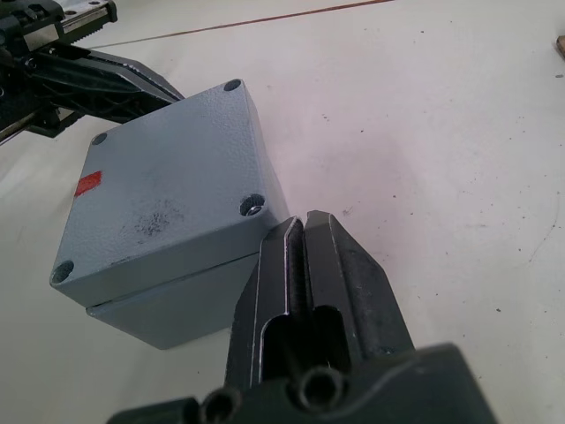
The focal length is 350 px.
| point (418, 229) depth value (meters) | 0.154 |
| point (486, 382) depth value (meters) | 0.115 |
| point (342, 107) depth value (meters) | 0.218 |
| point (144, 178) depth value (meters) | 0.112 |
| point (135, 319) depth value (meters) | 0.110 |
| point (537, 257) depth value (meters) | 0.141 |
